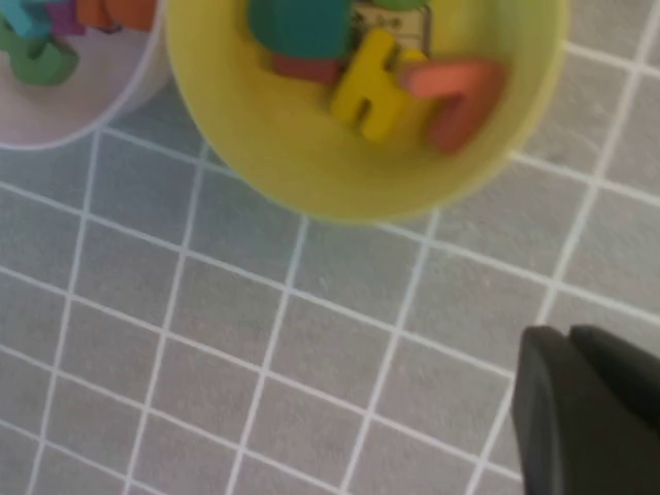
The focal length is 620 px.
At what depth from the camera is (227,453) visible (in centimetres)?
28.3

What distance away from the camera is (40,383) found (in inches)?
11.92

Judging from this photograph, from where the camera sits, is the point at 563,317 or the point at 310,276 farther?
the point at 310,276

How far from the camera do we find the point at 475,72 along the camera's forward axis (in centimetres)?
20.7

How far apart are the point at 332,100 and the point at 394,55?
2.9cm

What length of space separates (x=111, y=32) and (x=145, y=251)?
3.59 inches

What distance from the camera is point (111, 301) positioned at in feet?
0.928

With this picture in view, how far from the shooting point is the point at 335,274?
0.252 meters

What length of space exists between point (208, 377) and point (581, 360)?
204 mm

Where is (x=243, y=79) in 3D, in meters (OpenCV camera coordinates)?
(-0.029, -0.066, 0.236)

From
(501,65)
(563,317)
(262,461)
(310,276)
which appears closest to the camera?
(501,65)

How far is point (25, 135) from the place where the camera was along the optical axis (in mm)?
234

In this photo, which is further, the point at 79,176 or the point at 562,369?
the point at 79,176

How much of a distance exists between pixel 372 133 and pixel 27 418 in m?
0.222

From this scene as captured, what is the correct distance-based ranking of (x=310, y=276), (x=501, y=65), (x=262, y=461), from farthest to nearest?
(x=262, y=461) > (x=310, y=276) > (x=501, y=65)

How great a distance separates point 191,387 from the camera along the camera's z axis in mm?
281

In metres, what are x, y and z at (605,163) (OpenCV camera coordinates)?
(0.098, -0.032, 0.218)

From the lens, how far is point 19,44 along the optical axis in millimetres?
254

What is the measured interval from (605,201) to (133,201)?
18.8 cm

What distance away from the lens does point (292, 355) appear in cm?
26.4

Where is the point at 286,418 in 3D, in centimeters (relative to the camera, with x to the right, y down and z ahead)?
(-1.5, 7.1, 27.1)

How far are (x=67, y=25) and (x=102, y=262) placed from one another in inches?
3.93

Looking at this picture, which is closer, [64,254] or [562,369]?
[562,369]
